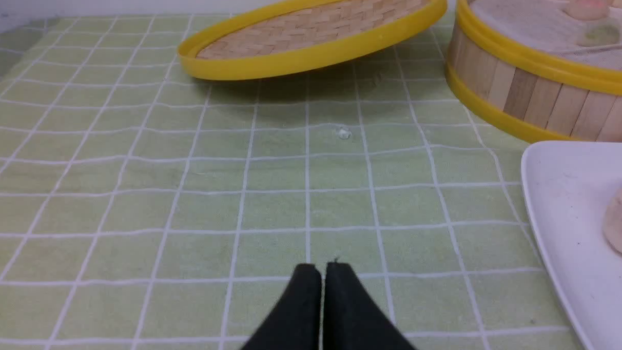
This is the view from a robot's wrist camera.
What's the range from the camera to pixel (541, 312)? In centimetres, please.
26.2 cm.
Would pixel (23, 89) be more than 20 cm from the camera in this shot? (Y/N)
Y.
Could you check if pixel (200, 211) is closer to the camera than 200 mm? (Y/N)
N.
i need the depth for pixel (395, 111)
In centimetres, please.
42.1 cm.
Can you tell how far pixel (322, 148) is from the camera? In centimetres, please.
38.2 cm.
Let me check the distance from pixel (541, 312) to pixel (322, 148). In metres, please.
0.198 m.
